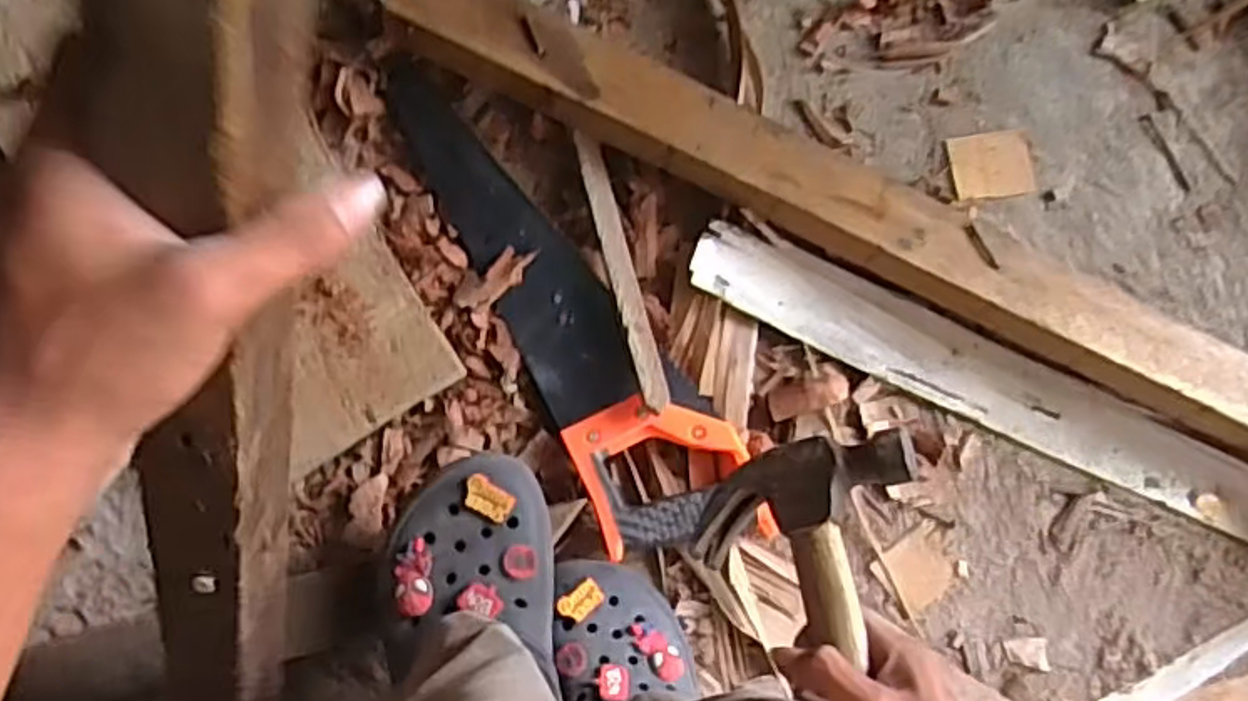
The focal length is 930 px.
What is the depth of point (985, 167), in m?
0.749
